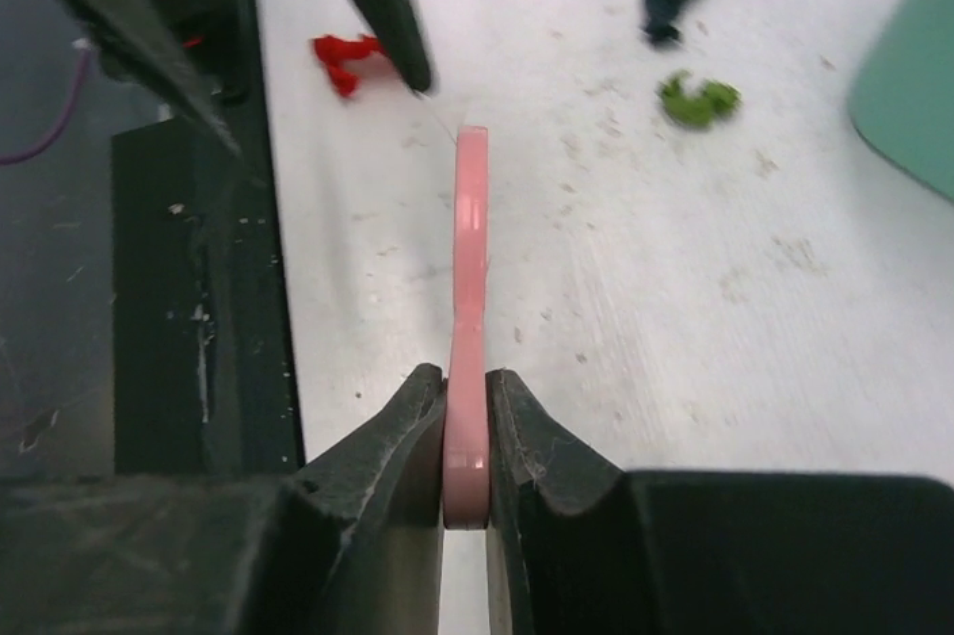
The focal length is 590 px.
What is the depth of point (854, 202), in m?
0.391
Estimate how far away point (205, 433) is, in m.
0.406
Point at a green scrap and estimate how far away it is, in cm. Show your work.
Position in the image: (699, 98)
Edges: (659, 89), (733, 114)
Size in pixels = √((733 − 659)² + (114 − 89)²) = 78 px
Real size ≈ 5.5 cm
Distance = focal length × real size ÷ size in pixels = 590 × 5.5 ÷ 78 = 41.6 cm
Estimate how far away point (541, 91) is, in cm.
44.9
